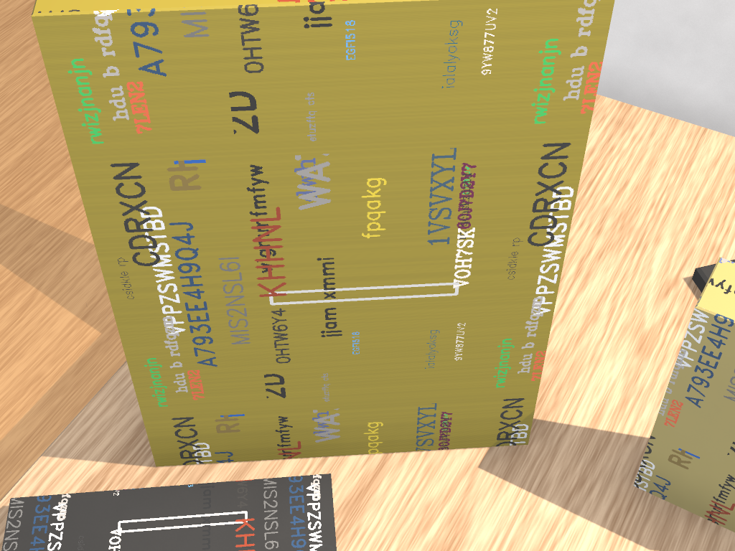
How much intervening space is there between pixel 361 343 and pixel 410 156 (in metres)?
0.122

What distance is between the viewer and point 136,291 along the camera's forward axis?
478 mm

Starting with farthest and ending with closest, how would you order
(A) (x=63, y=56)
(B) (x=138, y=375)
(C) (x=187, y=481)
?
(C) (x=187, y=481), (B) (x=138, y=375), (A) (x=63, y=56)

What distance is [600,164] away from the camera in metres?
0.760

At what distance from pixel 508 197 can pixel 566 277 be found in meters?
0.245

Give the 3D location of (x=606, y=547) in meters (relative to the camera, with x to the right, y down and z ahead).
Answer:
(0.127, 0.144, 0.550)

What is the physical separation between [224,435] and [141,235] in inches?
6.16

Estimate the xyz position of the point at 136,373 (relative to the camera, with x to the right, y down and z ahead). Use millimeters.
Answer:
(-116, 49, 522)

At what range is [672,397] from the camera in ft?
1.677

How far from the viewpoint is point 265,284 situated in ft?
1.576

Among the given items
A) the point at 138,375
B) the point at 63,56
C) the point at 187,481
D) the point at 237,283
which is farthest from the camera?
the point at 187,481

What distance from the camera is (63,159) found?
2042 millimetres

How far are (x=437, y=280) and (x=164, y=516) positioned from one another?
20.0cm

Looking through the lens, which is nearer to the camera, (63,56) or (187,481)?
(63,56)

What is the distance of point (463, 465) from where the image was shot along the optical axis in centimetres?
58.5

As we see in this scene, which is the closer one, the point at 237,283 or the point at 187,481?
the point at 237,283

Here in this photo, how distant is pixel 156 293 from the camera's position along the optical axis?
48.0 cm

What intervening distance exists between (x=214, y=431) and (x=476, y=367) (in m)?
0.146

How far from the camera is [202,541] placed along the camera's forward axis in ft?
1.778

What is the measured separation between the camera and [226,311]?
1.615ft

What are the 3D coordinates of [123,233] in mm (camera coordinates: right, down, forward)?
(-106, -18, 451)

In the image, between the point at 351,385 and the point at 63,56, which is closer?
the point at 63,56

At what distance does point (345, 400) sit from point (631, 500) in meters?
0.167
